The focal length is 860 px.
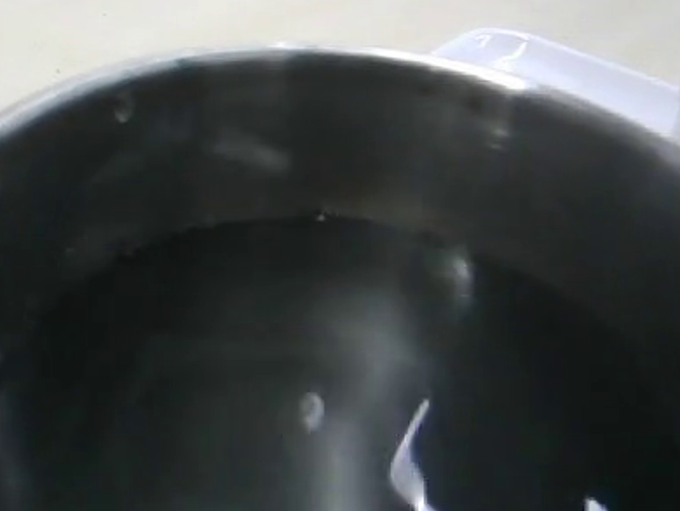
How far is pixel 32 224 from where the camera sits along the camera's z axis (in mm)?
97

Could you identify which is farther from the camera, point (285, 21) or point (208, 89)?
point (285, 21)

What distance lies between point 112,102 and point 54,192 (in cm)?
1.3

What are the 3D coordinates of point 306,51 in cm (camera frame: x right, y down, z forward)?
(-0.4, -2.6, 10.9)

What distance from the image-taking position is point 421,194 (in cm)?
12.3

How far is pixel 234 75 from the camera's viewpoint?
107 millimetres

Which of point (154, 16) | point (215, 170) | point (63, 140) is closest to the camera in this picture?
point (63, 140)

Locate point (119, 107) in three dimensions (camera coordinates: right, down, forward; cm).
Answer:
(-2.6, -1.8, 10.0)

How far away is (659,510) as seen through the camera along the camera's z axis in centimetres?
11.3

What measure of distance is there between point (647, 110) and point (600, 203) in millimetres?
348

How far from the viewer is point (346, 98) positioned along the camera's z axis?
114 millimetres

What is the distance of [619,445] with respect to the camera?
121mm

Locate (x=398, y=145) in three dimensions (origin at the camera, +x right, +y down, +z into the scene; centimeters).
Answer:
(0.8, -1.5, 11.8)

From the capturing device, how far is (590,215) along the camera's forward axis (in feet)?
0.368

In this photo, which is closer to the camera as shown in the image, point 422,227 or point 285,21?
point 422,227

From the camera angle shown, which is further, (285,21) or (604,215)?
(285,21)

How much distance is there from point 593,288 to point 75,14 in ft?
1.312

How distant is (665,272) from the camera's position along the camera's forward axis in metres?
0.107

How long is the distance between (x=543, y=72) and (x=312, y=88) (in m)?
0.364

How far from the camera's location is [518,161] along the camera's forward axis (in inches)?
4.50

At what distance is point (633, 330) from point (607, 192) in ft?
0.060

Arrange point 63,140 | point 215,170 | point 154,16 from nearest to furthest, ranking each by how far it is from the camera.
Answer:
point 63,140 → point 215,170 → point 154,16

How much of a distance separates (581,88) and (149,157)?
1.227ft
